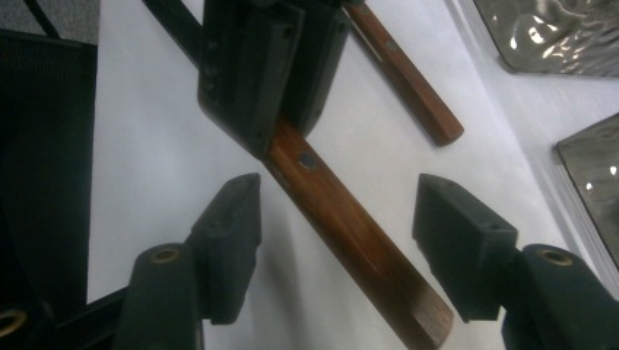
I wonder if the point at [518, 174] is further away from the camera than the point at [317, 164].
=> Yes.
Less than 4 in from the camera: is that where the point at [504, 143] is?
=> No.
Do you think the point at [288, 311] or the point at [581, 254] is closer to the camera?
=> The point at [288, 311].
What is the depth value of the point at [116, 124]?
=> Around 5 in.
